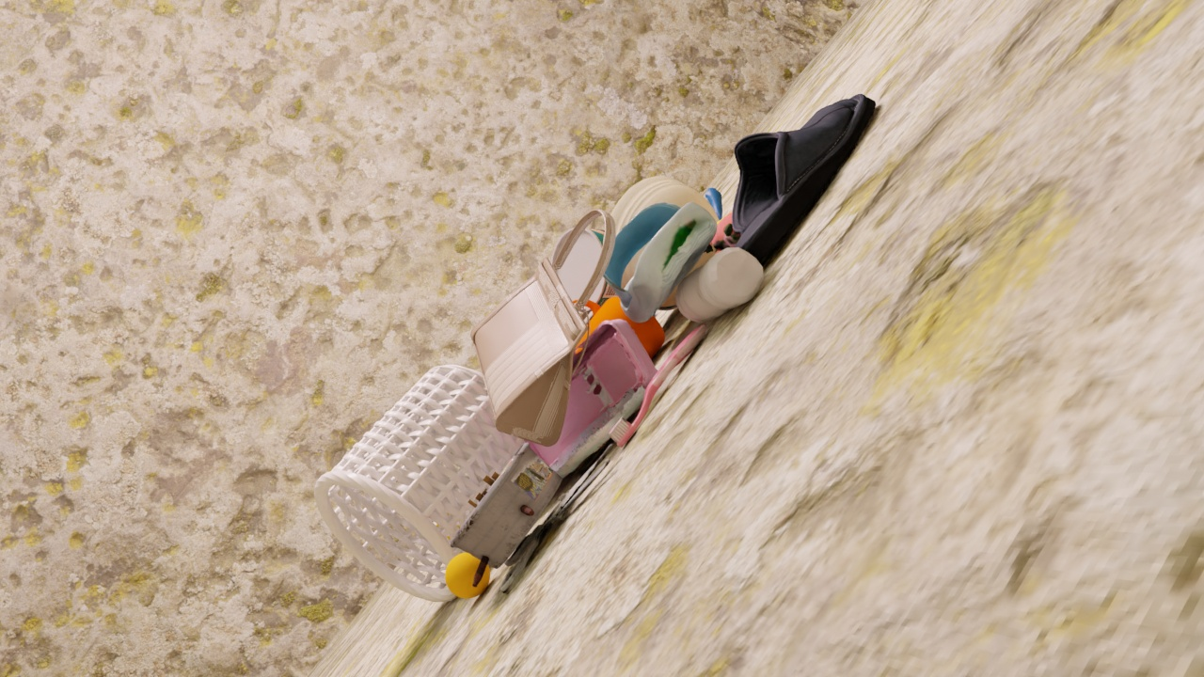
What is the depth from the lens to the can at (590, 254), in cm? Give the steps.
Edges: (558, 270), (633, 269)
Actual size parallel to the image plane ≈ 9.1 cm
Size in the image = sqrt((633 - 558)^2 + (270 - 269)^2) = 75 px
Focal length ≈ 860 px
Depth = focal length * actual size / size in the image = 860 * 9.1 / 75 = 104.3 cm
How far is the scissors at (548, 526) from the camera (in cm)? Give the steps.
Edges: (611, 443), (497, 592)
Actual size parallel to the image plane ≈ 15.0 cm
Size in the image = sqrt((611 - 497)^2 + (592 - 443)^2) = 188 px
Depth = focal length * actual size / size in the image = 860 * 15.0 / 188 = 68.6 cm
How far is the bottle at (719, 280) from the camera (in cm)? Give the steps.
Edges: (685, 317), (754, 257)
Actual size parallel to the image plane ≈ 7.6 cm
Size in the image = sqrt((754 - 685)^2 + (317 - 257)^2) = 91 px
Depth = focal length * actual size / size in the image = 860 * 7.6 / 91 = 71.8 cm
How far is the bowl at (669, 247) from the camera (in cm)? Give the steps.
Edges: (654, 176), (653, 315)
Actual size parallel to the image plane ≈ 15.4 cm
Size in the image = sqrt((654 - 653)^2 + (315 - 176)^2) = 139 px
Depth = focal length * actual size / size in the image = 860 * 15.4 / 139 = 95.3 cm
